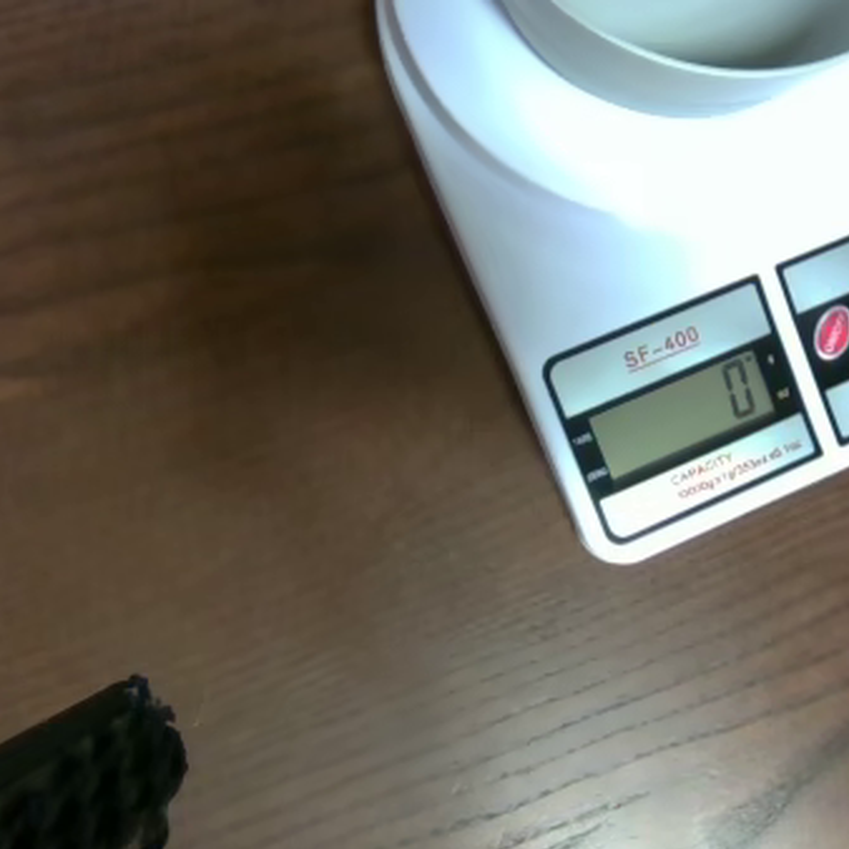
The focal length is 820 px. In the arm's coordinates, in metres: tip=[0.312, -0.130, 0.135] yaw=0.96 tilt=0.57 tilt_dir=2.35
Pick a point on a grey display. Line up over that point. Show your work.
Grey display: at (694, 420)
Spot straight below the gripper: (474, 619)
Offset right in the image ≈ 0.060 m
Offset up in the image ≈ 0.057 m
Image right, in the arm's axes = (cos(yaw), sin(yaw)) = (cos(0.96), sin(0.96)) = (0.574, 0.819)
Image up, in the arm's axes = (-sin(yaw), cos(yaw)) = (-0.819, 0.574)
Move = offset right × image right + offset up × image up = 0.060 × (0.574, 0.819) + 0.057 × (-0.819, 0.574) = (-0.012, 0.082) m
New position = tip + move = (0.312, -0.130) + (-0.012, 0.082) = (0.300, -0.048) m
Distance to move = √((-0.012)² + 0.082²) = 0.083 m
Lined up to begin with (within 0.02 m)? 0.083 ≥ 0.02, so no
